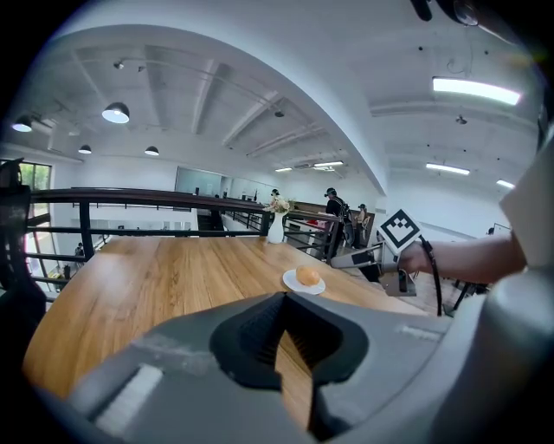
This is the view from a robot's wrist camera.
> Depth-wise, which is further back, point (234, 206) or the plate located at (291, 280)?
Point (234, 206)
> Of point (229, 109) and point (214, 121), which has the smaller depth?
Point (229, 109)
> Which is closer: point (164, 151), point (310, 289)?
Point (310, 289)
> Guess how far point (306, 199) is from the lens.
5.12 meters
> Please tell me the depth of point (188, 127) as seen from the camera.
3.48 meters
